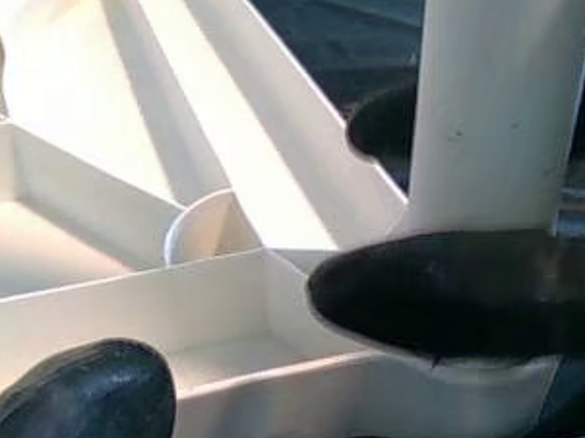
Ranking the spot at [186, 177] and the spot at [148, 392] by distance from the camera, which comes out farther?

the spot at [186, 177]

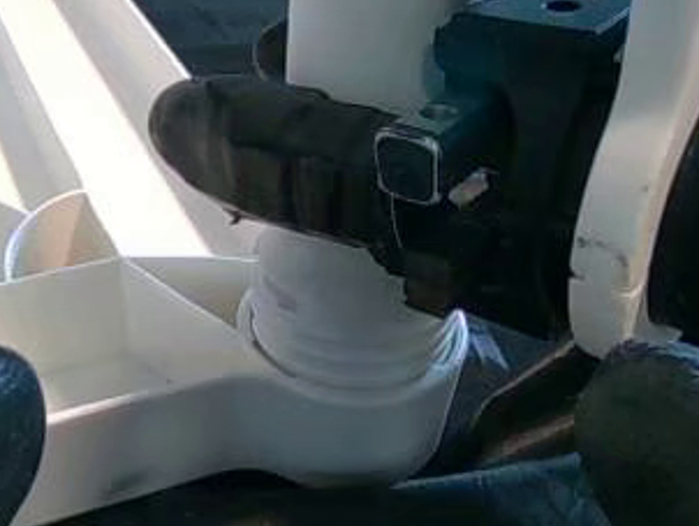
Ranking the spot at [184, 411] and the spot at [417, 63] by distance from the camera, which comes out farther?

the spot at [184, 411]

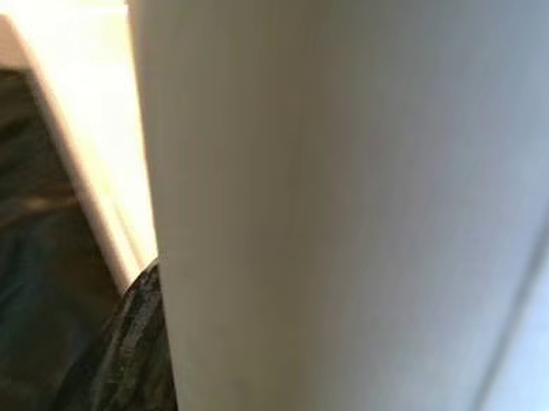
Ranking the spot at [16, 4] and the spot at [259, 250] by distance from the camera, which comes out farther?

the spot at [16, 4]

